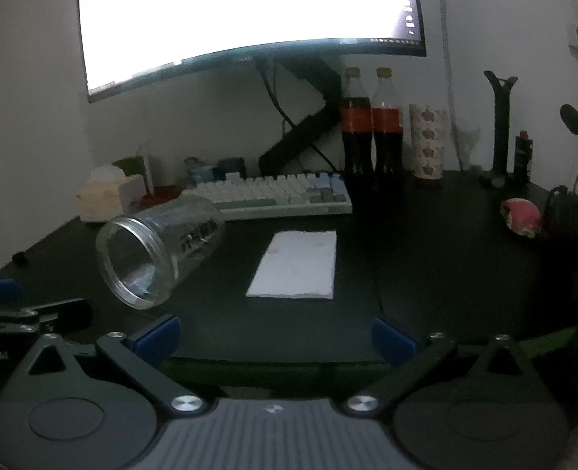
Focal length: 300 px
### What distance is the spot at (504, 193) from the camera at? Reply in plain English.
Along the camera's viewing axis, the spot at (504, 193) is 50.8 cm out.

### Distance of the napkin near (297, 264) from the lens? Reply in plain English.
Along the camera's viewing axis, the napkin near (297, 264) is 33.8 cm out.

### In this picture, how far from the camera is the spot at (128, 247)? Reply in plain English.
Measured from the camera, the spot at (128, 247) is 29.9 cm away.

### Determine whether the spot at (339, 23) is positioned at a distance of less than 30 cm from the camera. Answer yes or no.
no

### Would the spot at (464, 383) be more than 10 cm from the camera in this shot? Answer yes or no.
no

